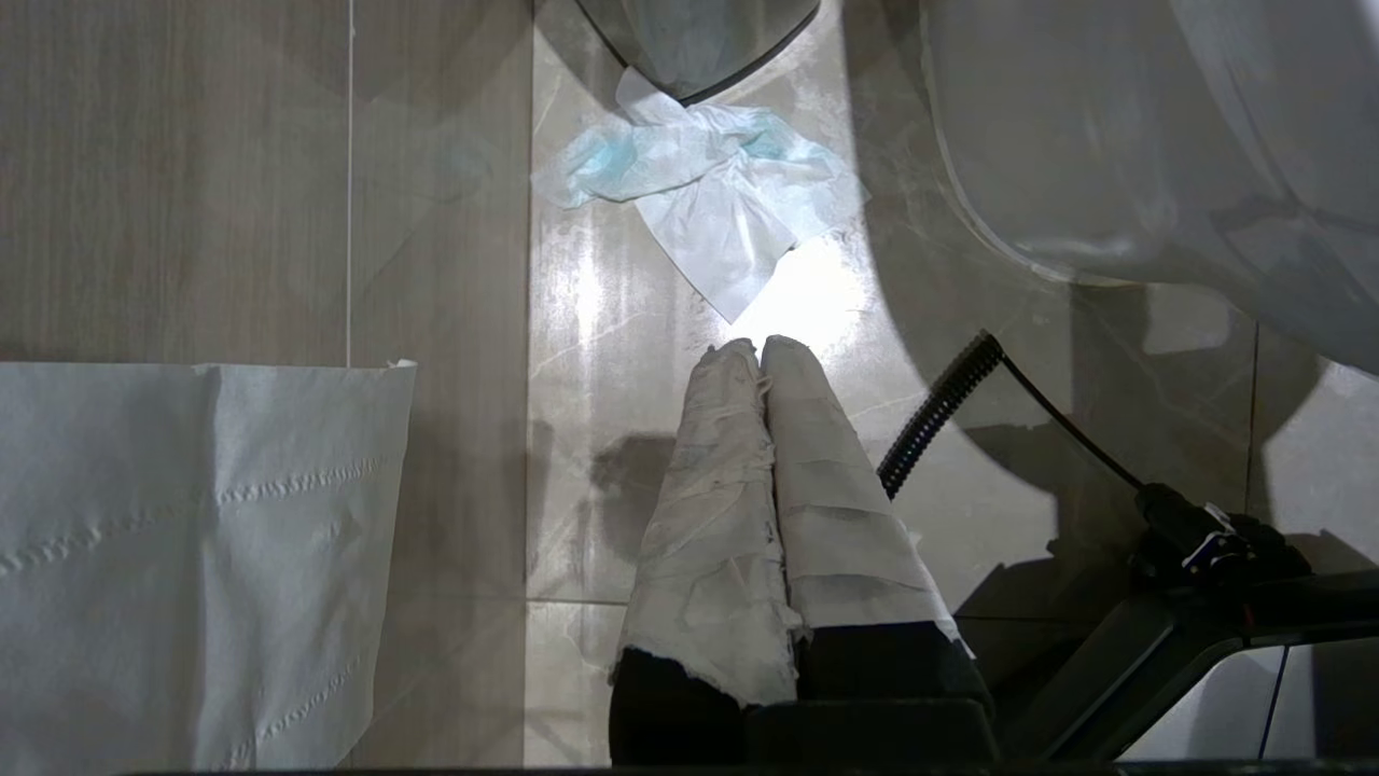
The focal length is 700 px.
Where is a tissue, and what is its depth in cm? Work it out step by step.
Position in the image: (739, 190)
Endpoints: (660, 245), (753, 107)
Size in pixels = √((753 - 660)² + (245 - 107)²) = 166 px
True size ≈ 14.0 cm
Depth = focal length × true size / size in pixels = 700 × 14.0 / 166 = 59.0 cm
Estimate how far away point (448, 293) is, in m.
0.44
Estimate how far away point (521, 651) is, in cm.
61.0
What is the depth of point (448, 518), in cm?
45.5
